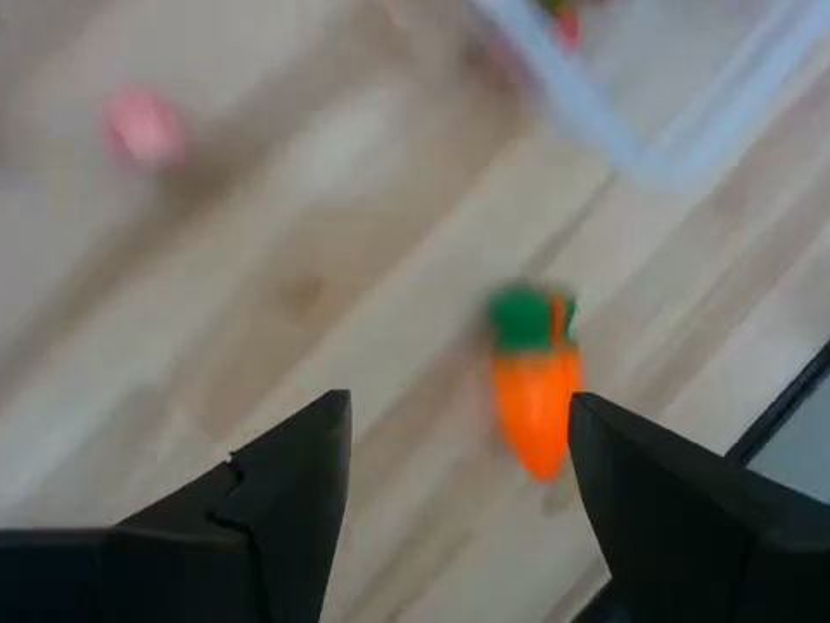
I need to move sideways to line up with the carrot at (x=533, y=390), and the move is 4.4 centimeters to the right.
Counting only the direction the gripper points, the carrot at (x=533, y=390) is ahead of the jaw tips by 12.7 centimeters.
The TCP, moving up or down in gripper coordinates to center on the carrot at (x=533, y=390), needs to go 5.9 centimeters down.
